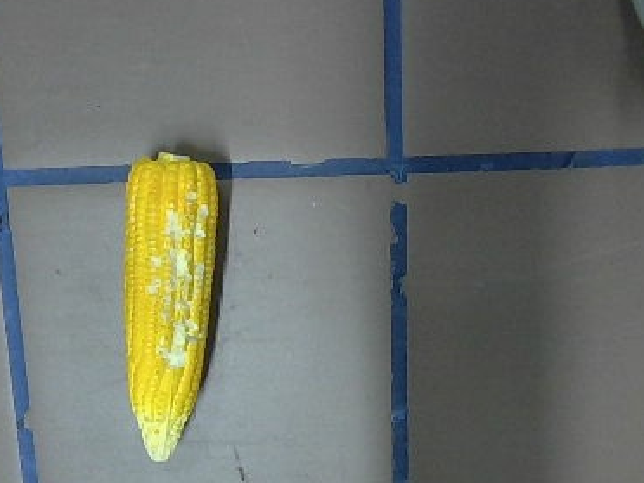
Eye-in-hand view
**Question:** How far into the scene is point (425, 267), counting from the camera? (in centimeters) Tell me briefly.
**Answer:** It's 48.3 cm away.

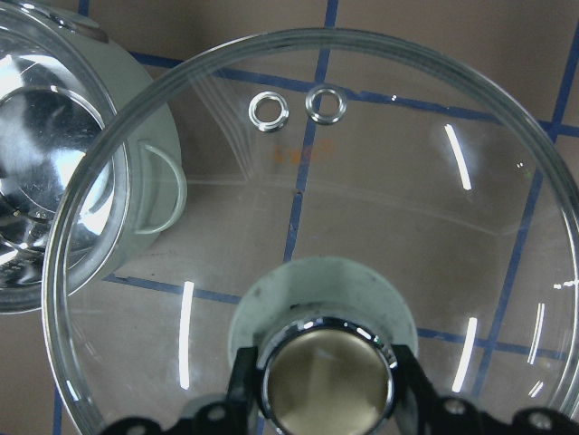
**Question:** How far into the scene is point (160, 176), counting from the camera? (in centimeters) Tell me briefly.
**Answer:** It's 34.5 cm away.

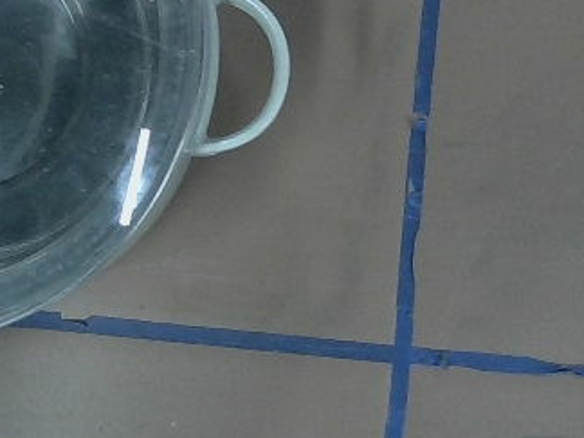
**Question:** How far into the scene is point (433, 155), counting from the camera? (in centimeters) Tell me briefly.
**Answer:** It's 47.4 cm away.

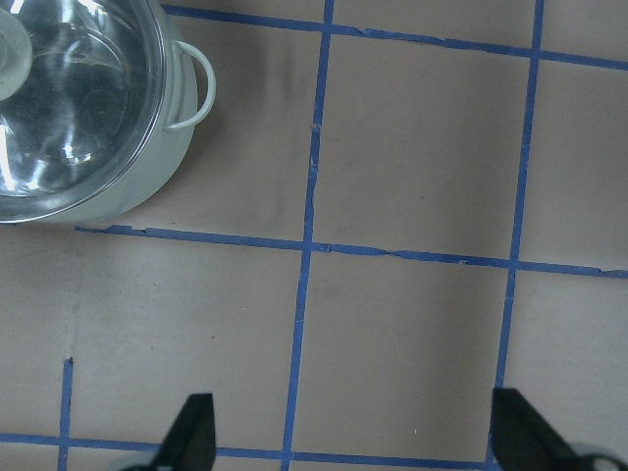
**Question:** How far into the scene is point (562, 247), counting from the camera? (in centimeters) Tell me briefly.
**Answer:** It's 51.6 cm away.

